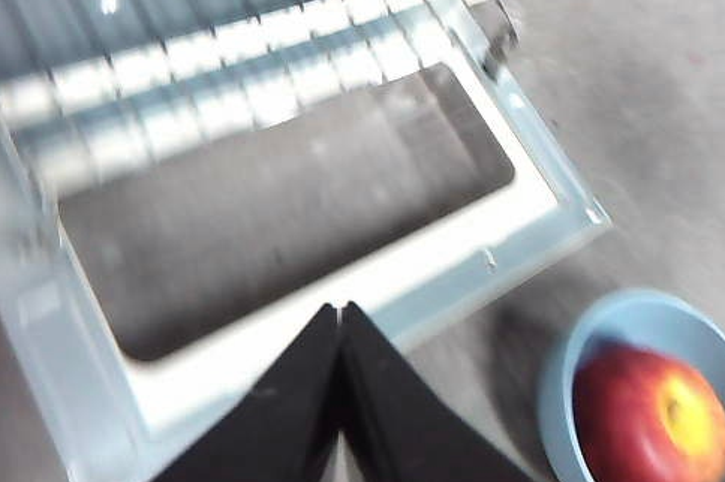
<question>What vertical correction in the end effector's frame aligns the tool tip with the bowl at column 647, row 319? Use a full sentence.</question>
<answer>The gripper's vertical error to the bowl at column 647, row 319, expressed in its own frame, is 13.6 cm down.</answer>
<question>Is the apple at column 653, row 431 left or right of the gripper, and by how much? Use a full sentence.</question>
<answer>Laterally, the apple at column 653, row 431 lies away from the gripper tips by 14.2 cm to the right.</answer>
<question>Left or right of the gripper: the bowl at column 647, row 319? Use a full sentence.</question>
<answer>Aligning the TCP with the bowl at column 647, row 319 requires a shift to the right.</answer>
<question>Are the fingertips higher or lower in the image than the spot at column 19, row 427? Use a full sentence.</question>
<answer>The fingertips are higher in the image.</answer>
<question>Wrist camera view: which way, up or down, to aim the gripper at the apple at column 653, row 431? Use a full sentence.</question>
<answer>To point right at the apple at column 653, row 431, the image-frame shift for the gripper is down.</answer>
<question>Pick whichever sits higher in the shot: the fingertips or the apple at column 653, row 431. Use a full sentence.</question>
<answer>The fingertips are higher in the shot.</answer>
